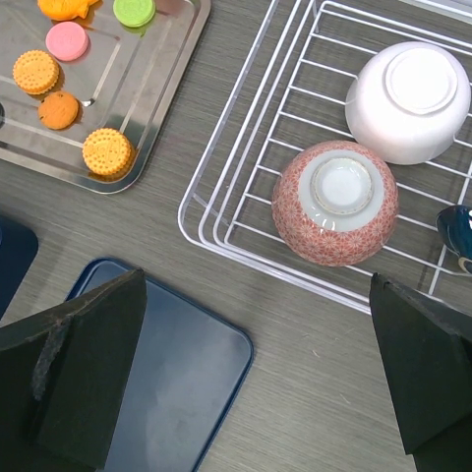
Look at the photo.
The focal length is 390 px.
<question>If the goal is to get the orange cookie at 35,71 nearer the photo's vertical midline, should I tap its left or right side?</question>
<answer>Left</answer>
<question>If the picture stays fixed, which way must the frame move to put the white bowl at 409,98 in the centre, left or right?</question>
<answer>Right</answer>
